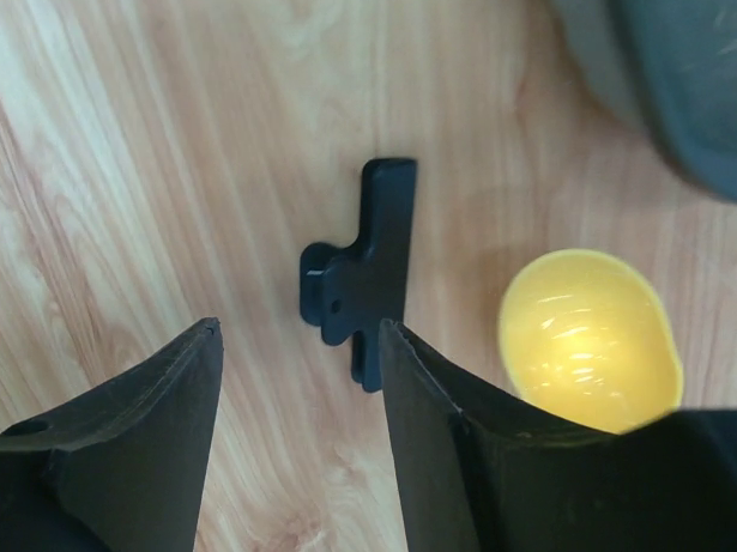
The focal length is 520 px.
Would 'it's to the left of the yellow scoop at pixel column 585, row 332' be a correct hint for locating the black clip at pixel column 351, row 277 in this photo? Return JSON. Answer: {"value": "yes"}
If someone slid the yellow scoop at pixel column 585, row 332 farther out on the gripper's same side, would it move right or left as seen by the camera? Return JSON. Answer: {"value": "right"}
